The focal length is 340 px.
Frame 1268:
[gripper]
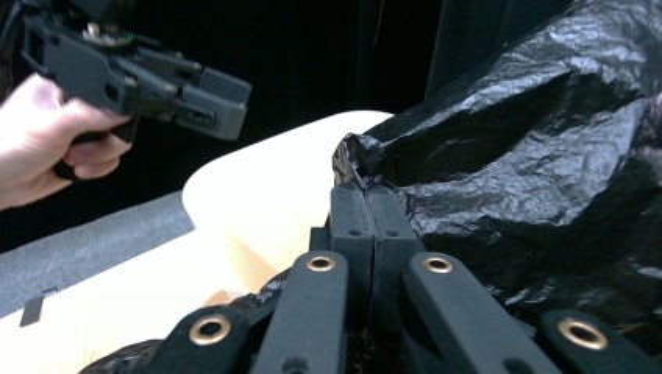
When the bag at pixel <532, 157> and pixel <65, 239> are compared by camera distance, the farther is pixel <65, 239>.
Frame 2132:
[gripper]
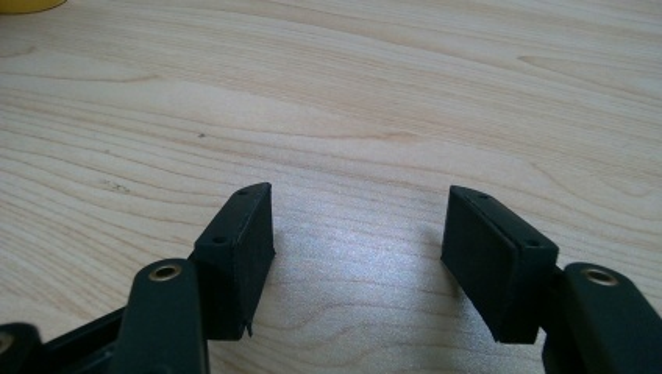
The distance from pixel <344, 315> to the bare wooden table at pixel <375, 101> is 0.3 feet.
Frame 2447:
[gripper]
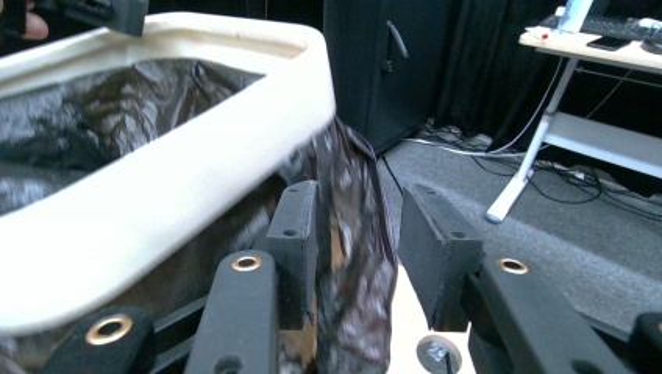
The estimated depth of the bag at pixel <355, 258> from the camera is 0.5 feet.
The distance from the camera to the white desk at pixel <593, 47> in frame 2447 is 3.2 feet.
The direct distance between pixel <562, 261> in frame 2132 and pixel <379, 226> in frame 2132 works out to 0.2 feet.
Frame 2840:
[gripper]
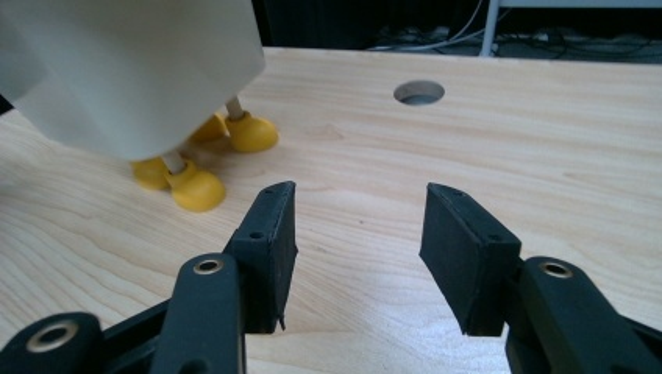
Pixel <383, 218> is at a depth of 0.8 feet.
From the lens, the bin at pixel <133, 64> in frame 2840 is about 0.6 feet away.
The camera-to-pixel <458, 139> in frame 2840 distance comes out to 0.9 feet.
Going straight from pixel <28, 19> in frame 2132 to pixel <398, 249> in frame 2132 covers 0.7 feet.
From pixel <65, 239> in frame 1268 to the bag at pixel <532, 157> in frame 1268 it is 5.5 feet.
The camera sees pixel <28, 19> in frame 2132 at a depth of 0.6 feet.
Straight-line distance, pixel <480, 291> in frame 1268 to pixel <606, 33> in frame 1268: 0.4 feet.
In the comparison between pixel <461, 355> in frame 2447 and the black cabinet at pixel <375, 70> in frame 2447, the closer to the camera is pixel <461, 355> in frame 2447.
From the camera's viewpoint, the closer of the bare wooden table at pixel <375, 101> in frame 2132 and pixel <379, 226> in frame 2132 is pixel <379, 226> in frame 2132.
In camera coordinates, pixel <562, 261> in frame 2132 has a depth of 0.4 feet.
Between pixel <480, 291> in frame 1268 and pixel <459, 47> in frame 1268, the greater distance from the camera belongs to pixel <459, 47> in frame 1268.
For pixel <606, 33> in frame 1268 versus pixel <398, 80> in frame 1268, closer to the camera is pixel <606, 33> in frame 1268.
